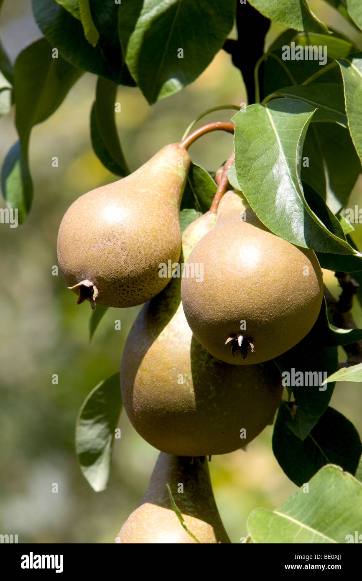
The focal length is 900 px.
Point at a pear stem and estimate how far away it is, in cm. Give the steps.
Pixel: (222, 184)
Endpoints: (212, 212), (233, 151)
Size in the image = √((233 - 212)² + (212 - 151)²) = 65 px
Real size ≈ 3.1 cm
Depth = focal length · real size / size in the image = 900 · 3.1 / 65 = 42.9 cm
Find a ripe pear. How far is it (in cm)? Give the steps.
Pixel: (190, 380)
Endpoints: (157, 296), (221, 453)
Size in the image = √((221 - 157)² + (453 - 296)²) = 170 px
Real size ≈ 7.6 cm
Depth = focal length · real size / size in the image = 900 · 7.6 / 170 = 40.2 cm
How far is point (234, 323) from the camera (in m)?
0.361
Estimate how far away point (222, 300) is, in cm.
36.0
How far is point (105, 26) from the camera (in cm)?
45.4
